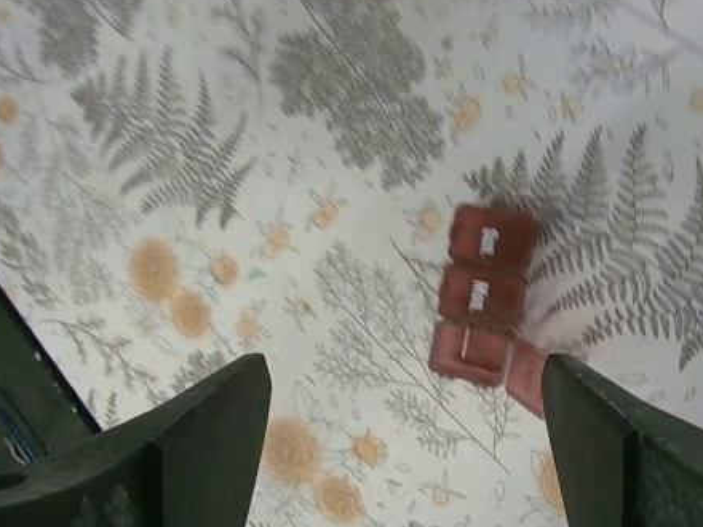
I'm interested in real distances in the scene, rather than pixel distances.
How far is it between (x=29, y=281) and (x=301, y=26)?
273 mm

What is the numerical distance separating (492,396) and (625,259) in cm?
9.6

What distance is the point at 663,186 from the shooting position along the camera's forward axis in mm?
279

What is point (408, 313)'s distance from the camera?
338 millimetres

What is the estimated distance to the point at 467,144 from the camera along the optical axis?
0.321 meters

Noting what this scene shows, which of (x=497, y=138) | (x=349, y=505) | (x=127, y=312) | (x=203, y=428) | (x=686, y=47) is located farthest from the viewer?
(x=127, y=312)

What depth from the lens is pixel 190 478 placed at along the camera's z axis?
0.330ft

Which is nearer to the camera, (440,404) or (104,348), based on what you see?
(440,404)

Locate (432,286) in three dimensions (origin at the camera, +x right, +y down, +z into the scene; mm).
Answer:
(43, 12, 331)

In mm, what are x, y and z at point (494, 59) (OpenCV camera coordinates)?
(72, -102, 314)

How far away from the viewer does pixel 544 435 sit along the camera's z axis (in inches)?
12.04

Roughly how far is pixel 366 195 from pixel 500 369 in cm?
12.1

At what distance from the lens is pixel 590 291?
0.294 metres

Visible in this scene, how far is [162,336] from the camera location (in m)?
0.417

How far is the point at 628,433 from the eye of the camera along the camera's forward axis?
9.0cm

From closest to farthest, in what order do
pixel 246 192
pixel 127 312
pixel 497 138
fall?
1. pixel 497 138
2. pixel 246 192
3. pixel 127 312

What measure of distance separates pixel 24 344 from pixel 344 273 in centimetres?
26.7

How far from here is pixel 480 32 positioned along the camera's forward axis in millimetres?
317

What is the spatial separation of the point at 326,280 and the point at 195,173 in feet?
0.369

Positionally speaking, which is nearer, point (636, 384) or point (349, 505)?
point (636, 384)

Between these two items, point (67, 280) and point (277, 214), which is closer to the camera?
point (277, 214)

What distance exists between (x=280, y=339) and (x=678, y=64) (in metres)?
0.255

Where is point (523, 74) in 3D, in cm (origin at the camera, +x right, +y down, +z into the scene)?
(8.5, -9.4, 30.7)
